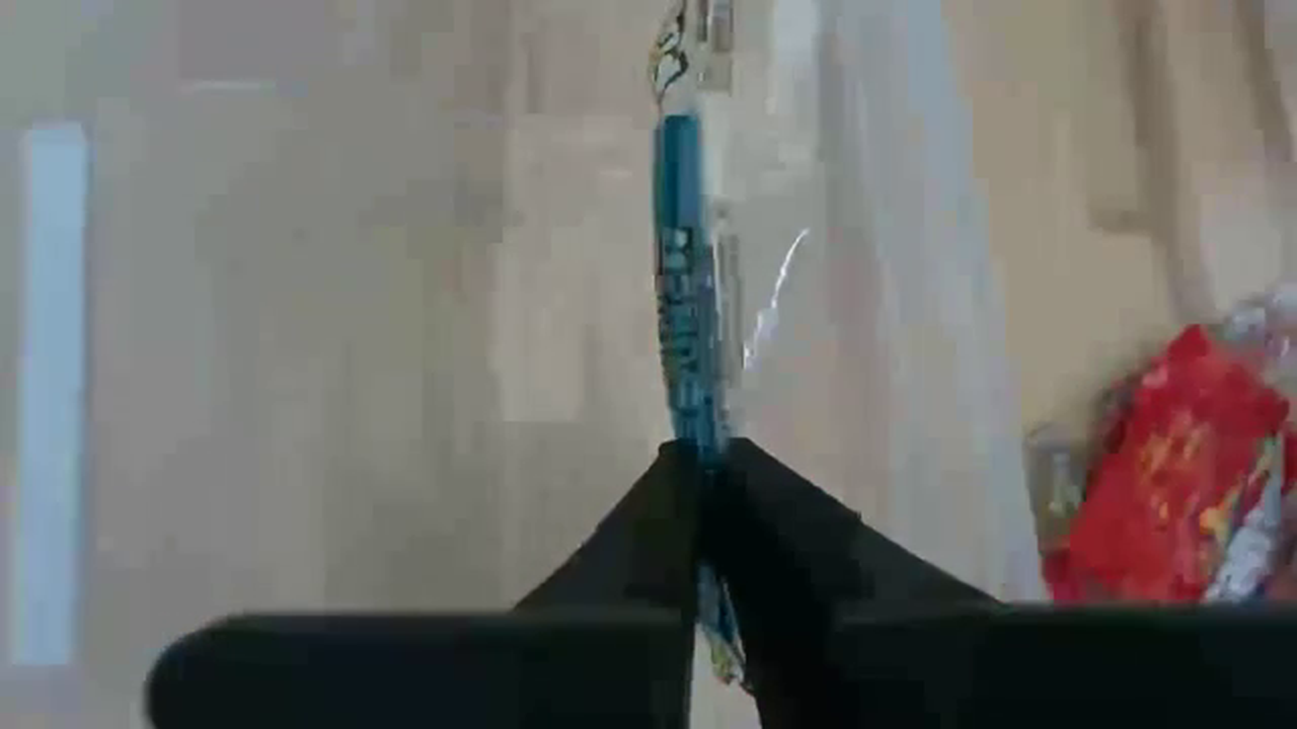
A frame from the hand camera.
20 mm wide hole, the red packet at (1178,482) pass or not
Answer yes or no.
Answer:
No
